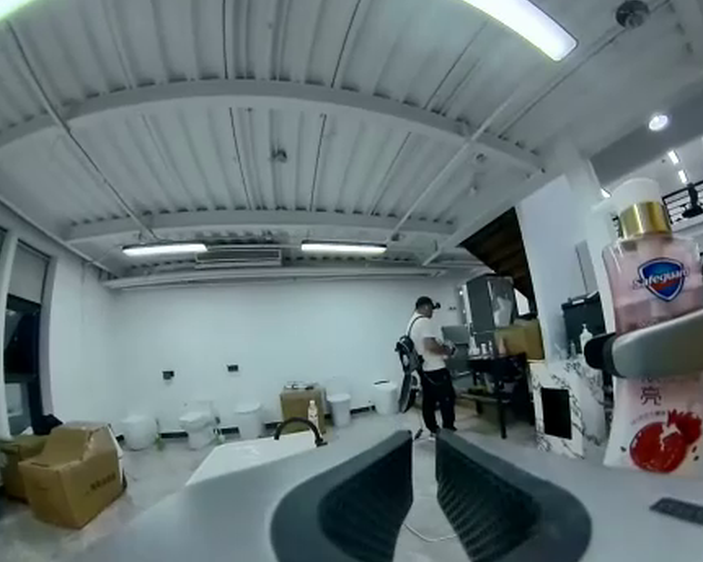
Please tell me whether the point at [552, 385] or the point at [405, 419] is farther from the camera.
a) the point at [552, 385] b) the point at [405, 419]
b) the point at [405, 419]
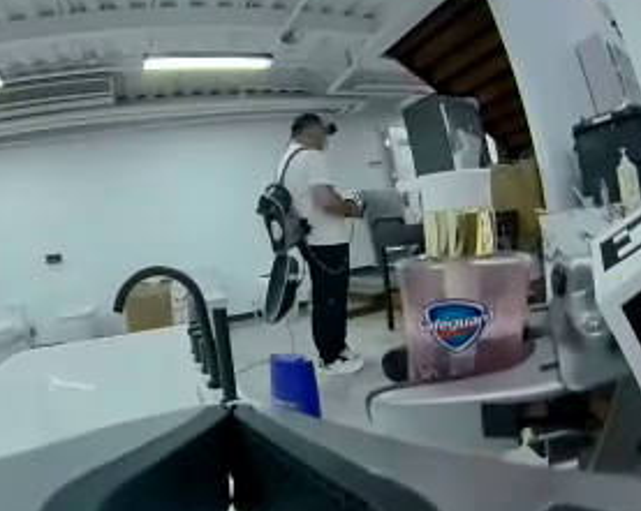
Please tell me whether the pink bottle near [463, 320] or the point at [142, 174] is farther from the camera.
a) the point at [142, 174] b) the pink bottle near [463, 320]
a) the point at [142, 174]
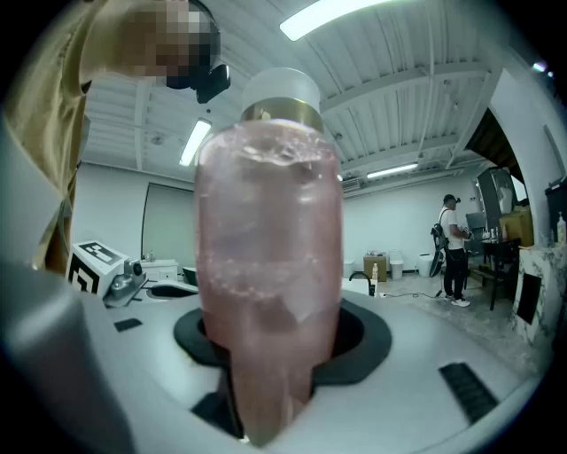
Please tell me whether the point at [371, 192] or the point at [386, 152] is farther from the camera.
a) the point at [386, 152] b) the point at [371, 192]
b) the point at [371, 192]
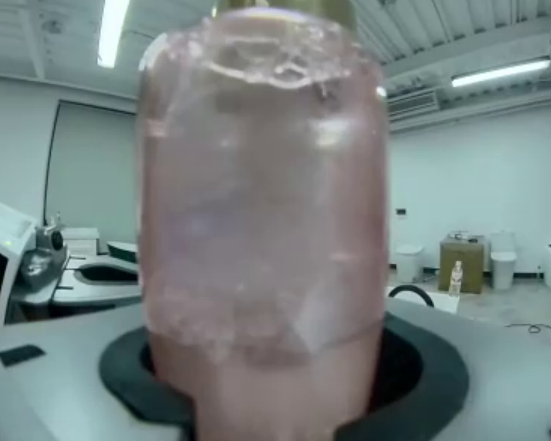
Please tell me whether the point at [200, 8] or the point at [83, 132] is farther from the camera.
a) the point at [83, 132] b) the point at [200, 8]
a) the point at [83, 132]
